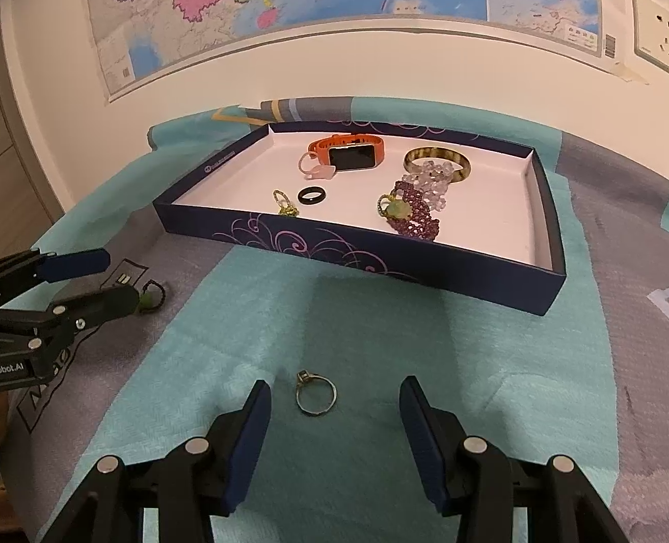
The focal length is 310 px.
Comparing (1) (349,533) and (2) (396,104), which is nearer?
(1) (349,533)

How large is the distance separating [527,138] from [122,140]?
840mm

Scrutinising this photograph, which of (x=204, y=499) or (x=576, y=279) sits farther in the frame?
(x=576, y=279)

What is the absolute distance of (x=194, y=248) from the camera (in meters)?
0.225

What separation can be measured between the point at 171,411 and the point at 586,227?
1.035 ft

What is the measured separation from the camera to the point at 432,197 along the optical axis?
0.216 m

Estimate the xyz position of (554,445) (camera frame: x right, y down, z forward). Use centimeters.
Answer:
(9.5, 7.1, 9.3)

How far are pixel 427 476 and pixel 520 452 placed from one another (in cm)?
5.9

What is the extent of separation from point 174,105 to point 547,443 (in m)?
0.682

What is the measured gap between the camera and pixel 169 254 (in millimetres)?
226

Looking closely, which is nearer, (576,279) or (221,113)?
(576,279)

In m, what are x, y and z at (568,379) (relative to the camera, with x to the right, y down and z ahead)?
(0.115, 0.049, 0.115)

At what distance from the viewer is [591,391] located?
0.348ft

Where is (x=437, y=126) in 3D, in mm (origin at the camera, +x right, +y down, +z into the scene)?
(118, -172, 323)

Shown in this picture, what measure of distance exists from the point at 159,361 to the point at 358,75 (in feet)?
1.241

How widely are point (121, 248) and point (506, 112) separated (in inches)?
17.06

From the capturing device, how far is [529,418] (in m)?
0.106

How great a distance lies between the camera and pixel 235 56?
0.379 metres

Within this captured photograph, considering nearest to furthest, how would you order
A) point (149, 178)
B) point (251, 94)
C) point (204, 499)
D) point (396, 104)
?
point (204, 499), point (396, 104), point (149, 178), point (251, 94)

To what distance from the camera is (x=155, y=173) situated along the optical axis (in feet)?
1.254

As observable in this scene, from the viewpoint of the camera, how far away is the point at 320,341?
151 mm

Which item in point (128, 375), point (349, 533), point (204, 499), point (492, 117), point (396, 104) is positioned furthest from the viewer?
point (396, 104)

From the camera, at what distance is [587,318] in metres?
0.138
